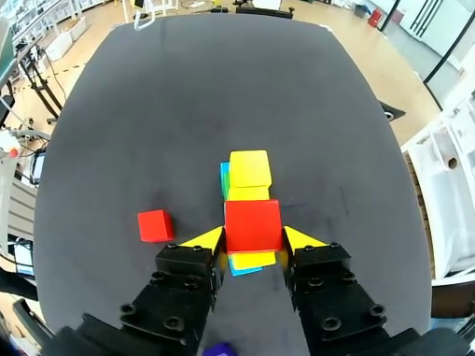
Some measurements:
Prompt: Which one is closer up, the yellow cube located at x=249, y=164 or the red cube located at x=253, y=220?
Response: Of the yellow cube located at x=249, y=164 and the red cube located at x=253, y=220, nearest the camera position is the red cube.

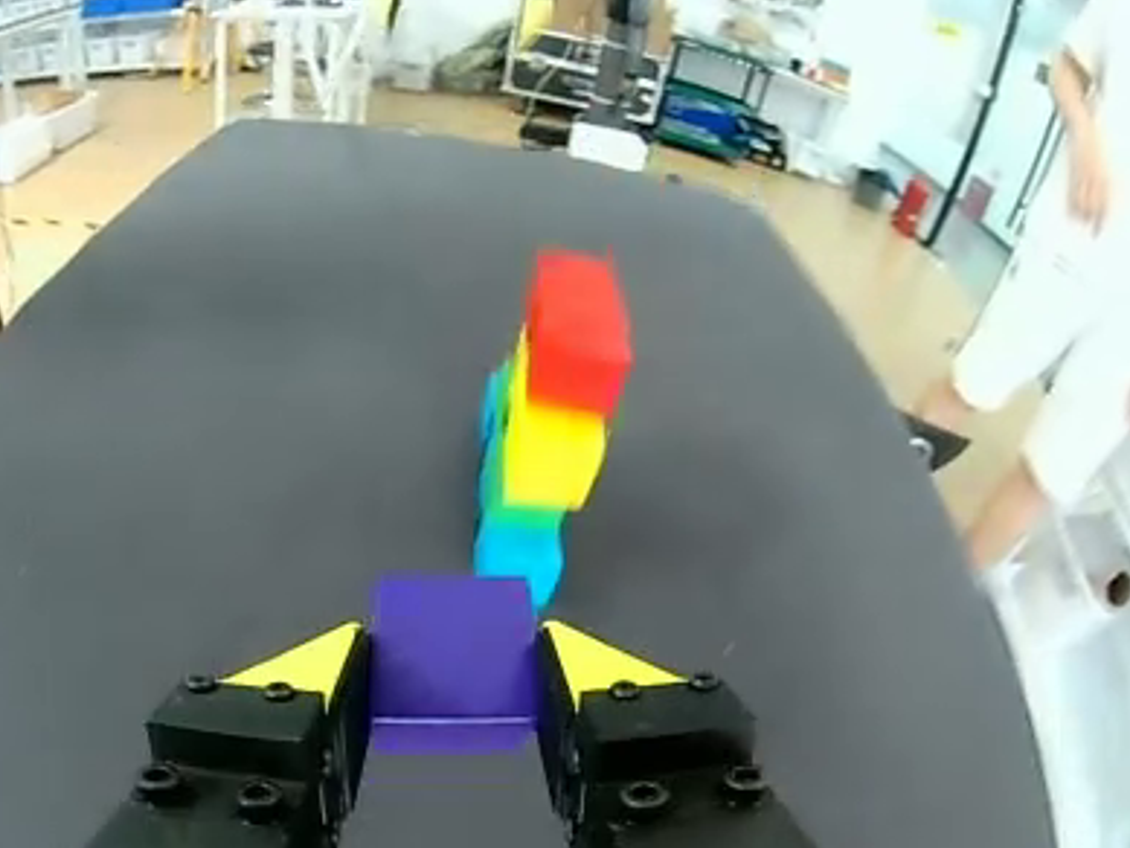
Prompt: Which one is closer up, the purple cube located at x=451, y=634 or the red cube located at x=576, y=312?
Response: Of the purple cube located at x=451, y=634 and the red cube located at x=576, y=312, nearest the camera position is the purple cube.

